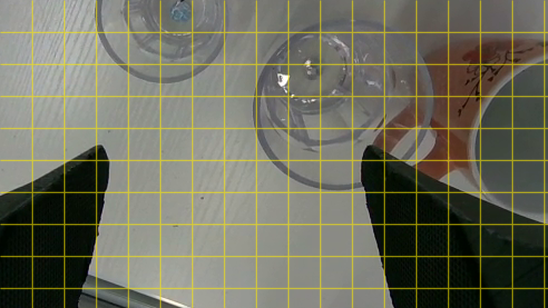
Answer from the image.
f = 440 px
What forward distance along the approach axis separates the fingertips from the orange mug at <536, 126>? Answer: Along where the gripper points, the separation between its tips and the orange mug at <536, 126> is 6.4 cm.
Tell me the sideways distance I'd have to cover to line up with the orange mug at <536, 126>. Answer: The arm's lateral step to align the jaws with the orange mug at <536, 126> is 17.2 cm right.
